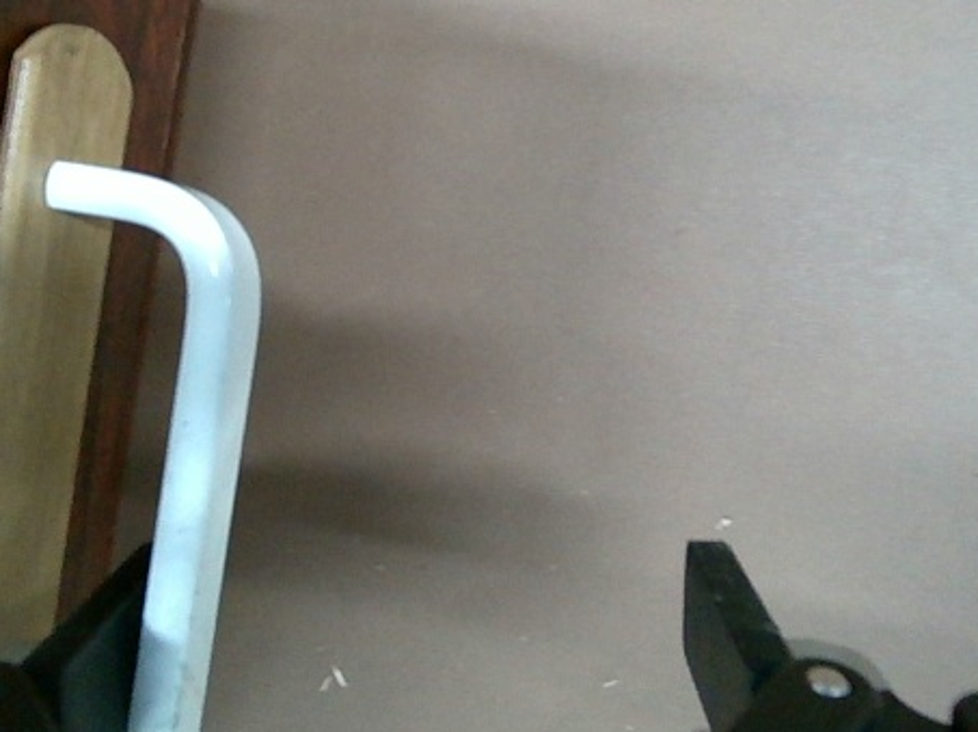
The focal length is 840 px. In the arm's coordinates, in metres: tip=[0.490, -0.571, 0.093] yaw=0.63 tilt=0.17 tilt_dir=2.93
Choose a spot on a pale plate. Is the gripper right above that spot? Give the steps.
Pale plate: at (33, 368)
Going straight down, the gripper lands at: (497, 475)
Error right in the picture ≈ -0.059 m
Error up in the picture ≈ 0.047 m
Picture right, in the arm's axes = (cos(yaw), sin(yaw)) = (cos(0.63), sin(0.63)) = (0.808, 0.589)
Picture up, in the arm's axes = (-sin(yaw), cos(yaw)) = (-0.589, 0.808)
Move = error right × picture right + error up × picture up = -0.059 × (0.808, 0.589) + 0.047 × (-0.589, 0.808) = (-0.075, 0.003) m
Target = tip + move = (0.490, -0.571) + (-0.075, 0.003) = (0.415, -0.568) m
Length of the move = √((-0.075)² + 0.003²) = 0.075 m
Lined up (within 0.02 m)? 0.075 ≥ 0.02, so no
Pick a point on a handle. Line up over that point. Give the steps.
Handle: at (206, 456)
Going straight down, the gripper lands at: (497, 475)
Error right in the picture ≈ -0.025 m
Error up in the picture ≈ 0.034 m
Picture right, in the arm's axes = (cos(yaw), sin(yaw)) = (cos(0.63), sin(0.63)) = (0.808, 0.589)
Picture up, in the arm's axes = (-sin(yaw), cos(yaw)) = (-0.589, 0.808)
Move = error right × picture right + error up × picture up = -0.025 × (0.808, 0.589) + 0.034 × (-0.589, 0.808) = (-0.040, 0.013) m
Target = tip + move = (0.490, -0.571) + (-0.040, 0.013) = (0.450, -0.558) m
Length of the move = √((-0.040)² + 0.013²) = 0.042 m
Lined up before the move (within 0.02 m)? 0.042 ≥ 0.02, so no
